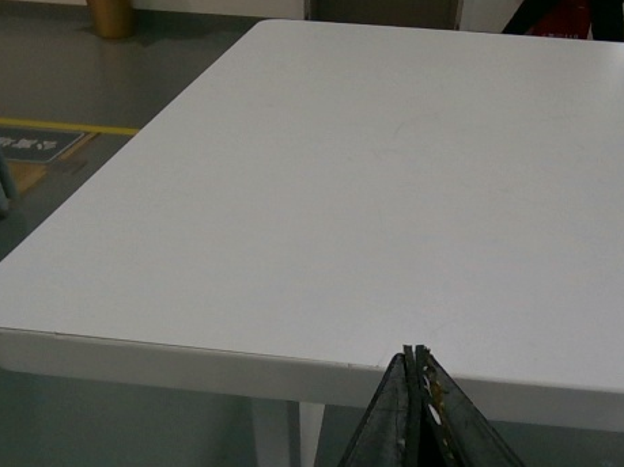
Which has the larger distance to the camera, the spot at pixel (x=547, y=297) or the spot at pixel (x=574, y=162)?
spot at pixel (x=574, y=162)
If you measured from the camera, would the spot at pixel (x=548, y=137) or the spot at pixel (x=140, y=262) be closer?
spot at pixel (x=140, y=262)
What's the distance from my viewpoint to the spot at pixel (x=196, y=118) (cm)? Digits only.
45.3
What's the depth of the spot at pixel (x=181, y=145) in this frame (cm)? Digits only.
40.6
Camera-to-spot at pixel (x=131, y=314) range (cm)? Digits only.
24.4
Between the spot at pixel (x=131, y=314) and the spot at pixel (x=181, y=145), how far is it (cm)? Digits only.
19.1
